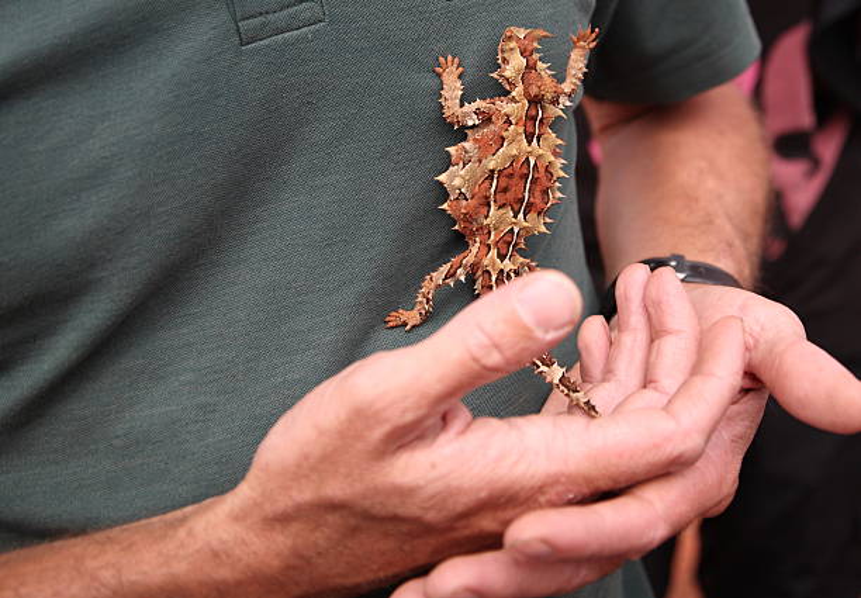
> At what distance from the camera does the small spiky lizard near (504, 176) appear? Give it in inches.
That's 22.0in.
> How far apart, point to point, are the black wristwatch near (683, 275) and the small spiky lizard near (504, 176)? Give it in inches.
It comes to 3.6in.
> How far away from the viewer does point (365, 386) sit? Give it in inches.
About 16.1in from the camera.
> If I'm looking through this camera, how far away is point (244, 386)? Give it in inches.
The camera is 19.6in from point (244, 386).
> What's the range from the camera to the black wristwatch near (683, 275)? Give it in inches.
It's 22.9in away.
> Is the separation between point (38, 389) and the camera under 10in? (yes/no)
No.
